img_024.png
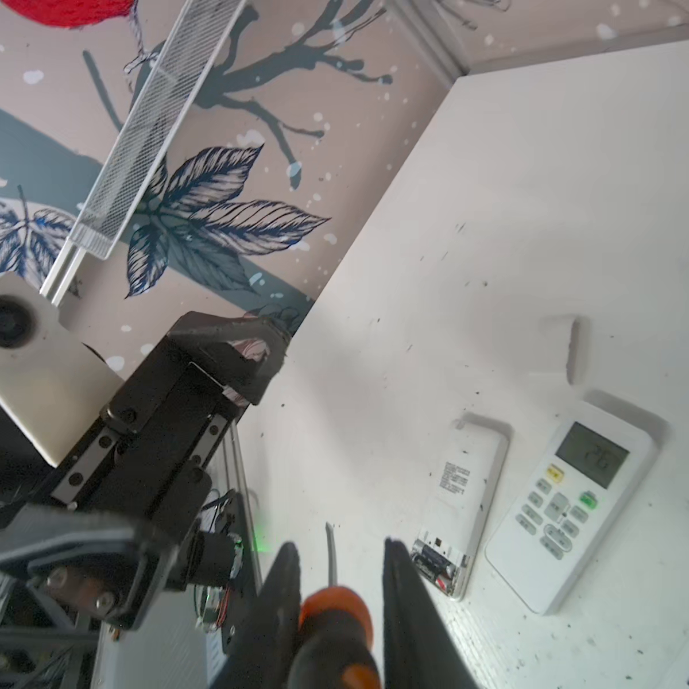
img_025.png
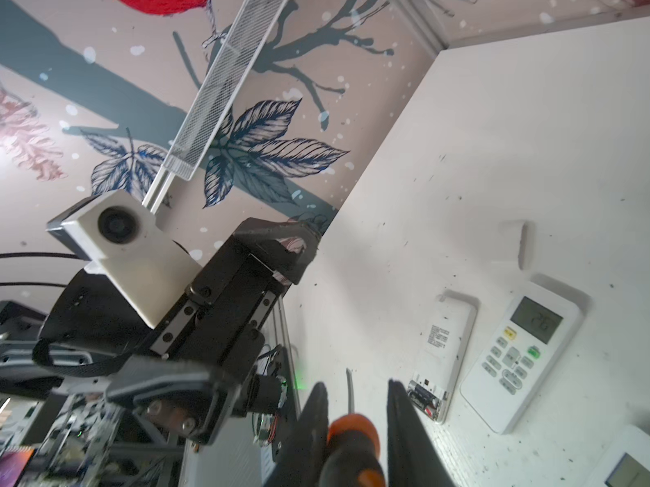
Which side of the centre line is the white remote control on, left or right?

right

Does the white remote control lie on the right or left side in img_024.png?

right

